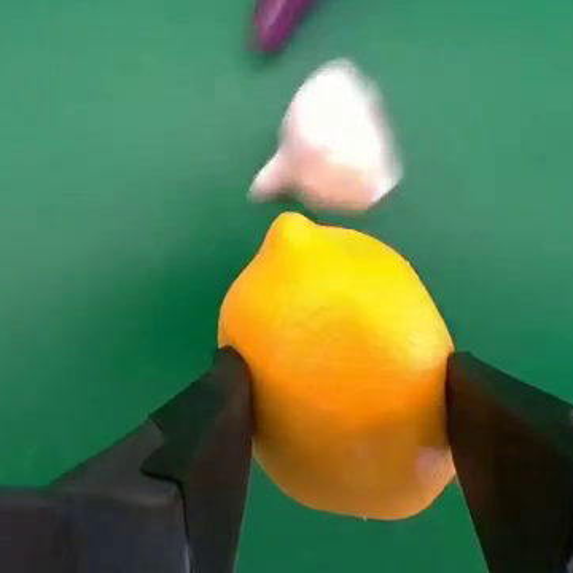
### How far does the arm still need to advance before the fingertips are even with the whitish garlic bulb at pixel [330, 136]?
4.0 cm.

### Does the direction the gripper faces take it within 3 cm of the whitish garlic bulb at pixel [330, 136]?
No.

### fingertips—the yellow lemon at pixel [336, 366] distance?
1.6 cm.

